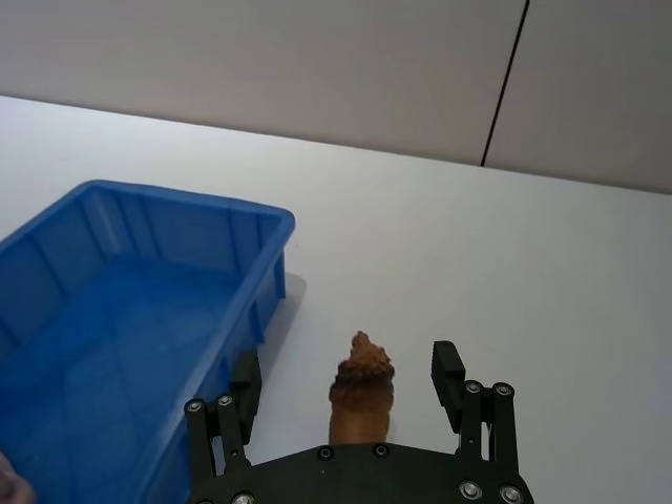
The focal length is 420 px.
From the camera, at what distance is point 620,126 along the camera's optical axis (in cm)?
45.3

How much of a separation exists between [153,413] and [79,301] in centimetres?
12.3

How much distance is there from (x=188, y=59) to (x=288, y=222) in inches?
14.36

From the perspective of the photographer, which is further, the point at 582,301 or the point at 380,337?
the point at 582,301

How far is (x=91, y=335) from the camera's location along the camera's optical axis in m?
0.301

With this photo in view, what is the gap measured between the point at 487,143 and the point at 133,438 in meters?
0.480

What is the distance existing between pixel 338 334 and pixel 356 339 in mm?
92

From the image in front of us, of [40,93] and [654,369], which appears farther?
[40,93]

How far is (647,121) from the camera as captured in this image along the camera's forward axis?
442 millimetres

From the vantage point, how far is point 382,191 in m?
0.470

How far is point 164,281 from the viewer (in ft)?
1.126

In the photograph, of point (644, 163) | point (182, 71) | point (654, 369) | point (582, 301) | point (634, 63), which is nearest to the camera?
point (654, 369)

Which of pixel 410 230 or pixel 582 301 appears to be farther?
pixel 410 230

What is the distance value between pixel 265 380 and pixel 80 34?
549mm

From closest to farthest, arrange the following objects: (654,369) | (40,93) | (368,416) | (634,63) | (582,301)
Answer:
(368,416) < (654,369) < (582,301) < (634,63) < (40,93)

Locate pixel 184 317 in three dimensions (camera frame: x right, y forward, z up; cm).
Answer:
(-11.6, 31.9, -5.0)

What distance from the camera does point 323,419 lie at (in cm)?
26.5

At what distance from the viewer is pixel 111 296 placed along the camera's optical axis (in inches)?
12.92

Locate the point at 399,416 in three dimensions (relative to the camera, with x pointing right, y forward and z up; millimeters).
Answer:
(42, 267, -106)

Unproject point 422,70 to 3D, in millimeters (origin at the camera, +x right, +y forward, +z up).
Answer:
(101, 475, 210)

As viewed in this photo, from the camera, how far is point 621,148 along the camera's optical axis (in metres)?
0.467

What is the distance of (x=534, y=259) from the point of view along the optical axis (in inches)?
15.45

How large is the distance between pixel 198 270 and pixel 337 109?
0.292m
